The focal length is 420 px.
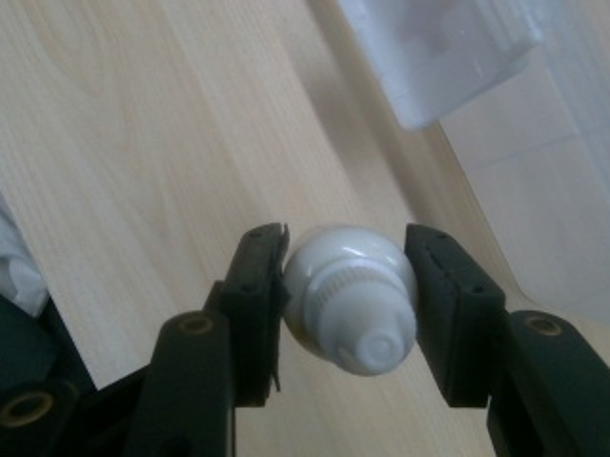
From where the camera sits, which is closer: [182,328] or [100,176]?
[182,328]

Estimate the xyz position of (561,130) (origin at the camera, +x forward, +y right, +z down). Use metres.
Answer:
(0.220, 0.137, -0.052)

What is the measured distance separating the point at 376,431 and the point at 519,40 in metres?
0.187

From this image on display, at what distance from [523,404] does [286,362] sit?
158 millimetres

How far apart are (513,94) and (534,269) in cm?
9.5

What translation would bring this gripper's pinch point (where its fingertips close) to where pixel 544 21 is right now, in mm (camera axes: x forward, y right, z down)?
(6, 60, -66)

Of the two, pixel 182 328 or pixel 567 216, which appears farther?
pixel 567 216

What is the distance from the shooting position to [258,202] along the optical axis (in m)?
0.210

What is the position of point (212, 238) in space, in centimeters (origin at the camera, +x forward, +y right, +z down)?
(20.7, -4.6, 0.5)

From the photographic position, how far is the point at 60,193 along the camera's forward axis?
20.2 cm

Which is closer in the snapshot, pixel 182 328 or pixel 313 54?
pixel 182 328

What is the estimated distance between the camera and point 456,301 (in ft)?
0.242

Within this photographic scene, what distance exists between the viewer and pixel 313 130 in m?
0.212

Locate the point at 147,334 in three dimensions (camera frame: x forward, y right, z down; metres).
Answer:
(0.204, -0.078, 0.052)

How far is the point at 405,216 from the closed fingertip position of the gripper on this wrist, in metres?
0.113

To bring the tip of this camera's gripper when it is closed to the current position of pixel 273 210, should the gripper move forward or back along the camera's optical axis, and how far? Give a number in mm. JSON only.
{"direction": "forward", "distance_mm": 98}

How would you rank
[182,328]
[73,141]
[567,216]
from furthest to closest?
1. [567,216]
2. [73,141]
3. [182,328]

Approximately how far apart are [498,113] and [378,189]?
7.7 cm

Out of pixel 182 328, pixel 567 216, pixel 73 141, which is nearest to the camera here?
pixel 182 328

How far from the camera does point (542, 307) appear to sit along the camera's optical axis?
0.222 meters

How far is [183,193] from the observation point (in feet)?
0.678

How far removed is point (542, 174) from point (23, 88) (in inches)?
10.59

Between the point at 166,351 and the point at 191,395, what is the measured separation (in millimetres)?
11

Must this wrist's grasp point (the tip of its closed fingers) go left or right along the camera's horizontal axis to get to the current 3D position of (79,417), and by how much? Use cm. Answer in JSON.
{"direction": "left", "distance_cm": 3.9}

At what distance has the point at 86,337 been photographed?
202mm

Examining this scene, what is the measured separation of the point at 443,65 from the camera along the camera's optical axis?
150 millimetres

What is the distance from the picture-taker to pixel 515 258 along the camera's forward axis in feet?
0.723
